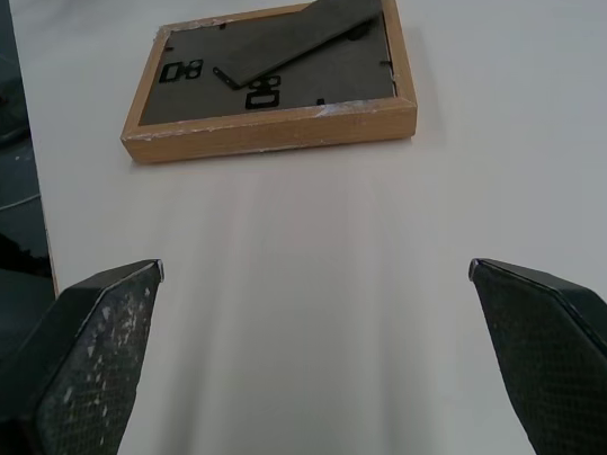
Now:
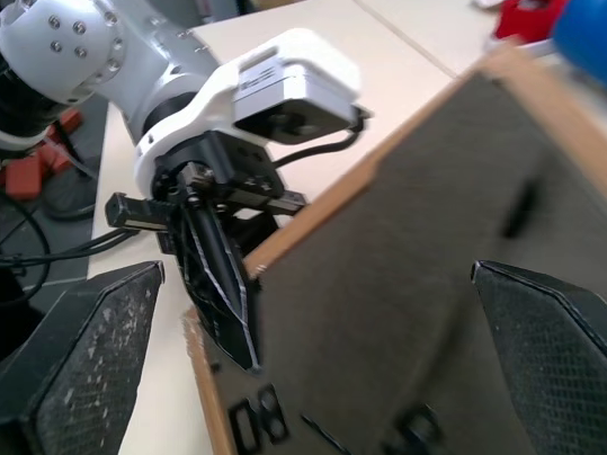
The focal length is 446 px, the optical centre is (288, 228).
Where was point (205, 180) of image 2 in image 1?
out of view
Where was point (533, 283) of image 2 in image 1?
on the gripper
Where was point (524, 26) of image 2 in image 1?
out of view
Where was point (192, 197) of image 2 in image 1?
out of view
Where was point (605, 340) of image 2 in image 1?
on the gripper
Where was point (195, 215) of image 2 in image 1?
out of view
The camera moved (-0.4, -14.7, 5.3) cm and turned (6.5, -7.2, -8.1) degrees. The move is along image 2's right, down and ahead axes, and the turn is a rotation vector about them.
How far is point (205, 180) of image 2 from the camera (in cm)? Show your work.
In image 1: out of view, so can't triangulate
Depth ≈ 18.5 cm
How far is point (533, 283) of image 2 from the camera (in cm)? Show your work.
In image 1: it moves with the camera, so can't triangulate
Depth ≈ 8.1 cm
